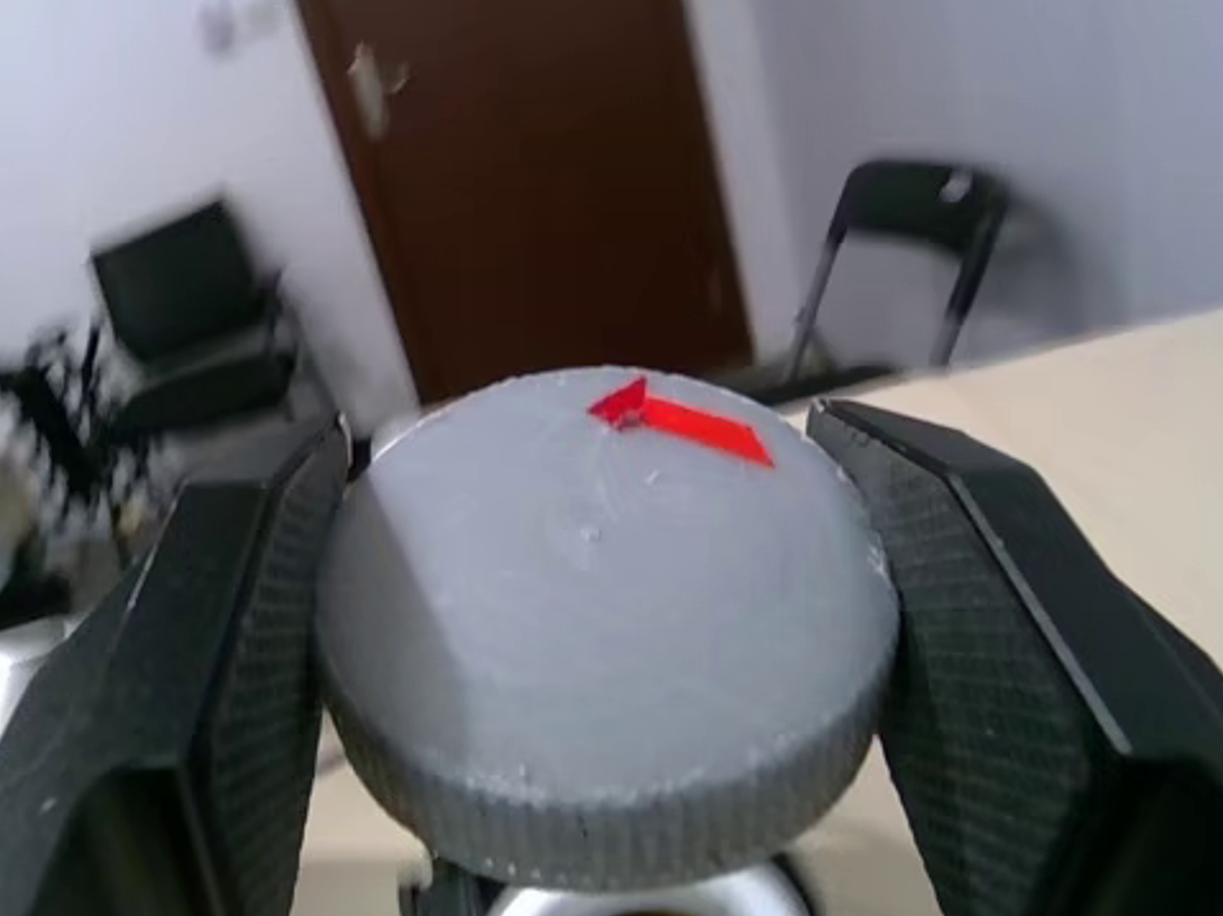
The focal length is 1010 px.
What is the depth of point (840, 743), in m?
0.07
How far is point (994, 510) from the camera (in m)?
0.07
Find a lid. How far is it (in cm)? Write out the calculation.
Pixel: (607, 623)
Edge pixels: (321, 656), (896, 600)
Apparent size = √((896 - 321)² + (656 - 600)²) = 578 px
Actual size ≈ 4.6 cm
Depth = focal length · actual size / apparent size = 1010 · 4.6 / 578 = 8.0 cm
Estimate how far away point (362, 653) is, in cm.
7.9
